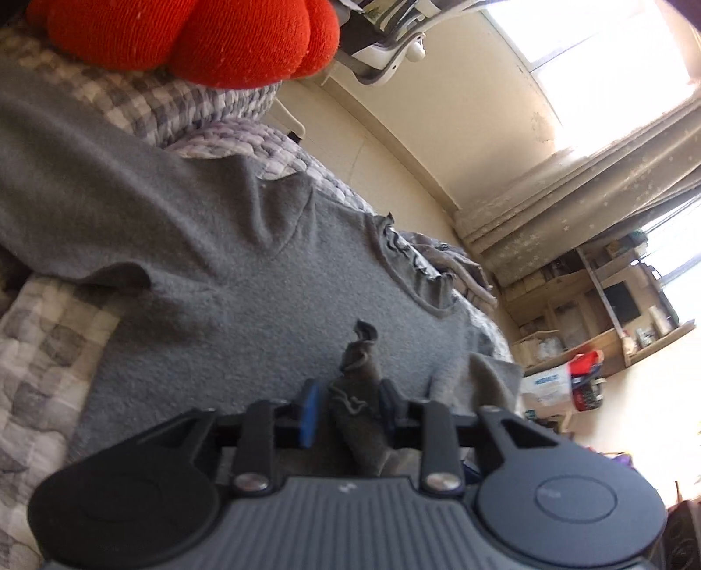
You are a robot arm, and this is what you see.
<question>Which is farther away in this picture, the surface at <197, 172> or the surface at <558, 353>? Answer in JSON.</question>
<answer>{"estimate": "surface at <558, 353>"}</answer>
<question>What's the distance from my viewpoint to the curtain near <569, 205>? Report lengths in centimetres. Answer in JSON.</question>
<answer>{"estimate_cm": 169}</answer>
